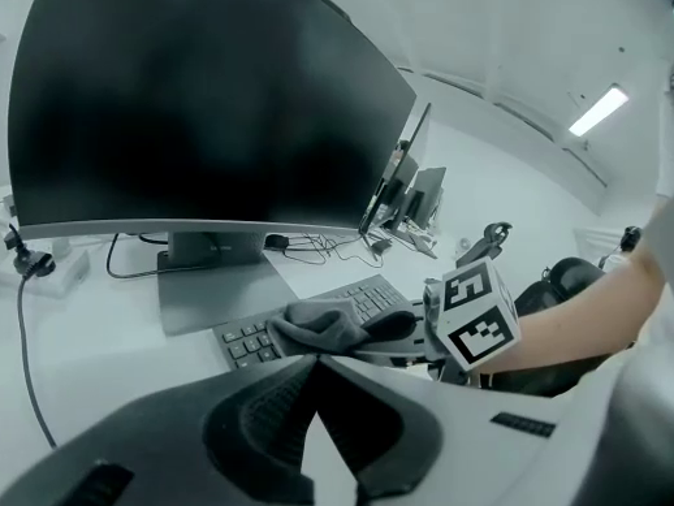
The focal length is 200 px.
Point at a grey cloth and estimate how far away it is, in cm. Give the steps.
Position in the image: (312, 325)
Edges: (268, 328), (359, 325)
Size in pixels = sqrt((359 - 268)**2 + (328 - 325)**2) = 91 px
Actual size ~ 12.1 cm
Depth = focal length * actual size / size in pixels = 200 * 12.1 / 91 = 26.6 cm
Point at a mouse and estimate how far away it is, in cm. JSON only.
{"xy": [396, 321], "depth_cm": 25.2}
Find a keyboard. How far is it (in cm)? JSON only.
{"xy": [246, 342], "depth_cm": 22.0}
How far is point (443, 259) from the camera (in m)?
1.087
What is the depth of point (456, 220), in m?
2.867
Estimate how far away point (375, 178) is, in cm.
36.6
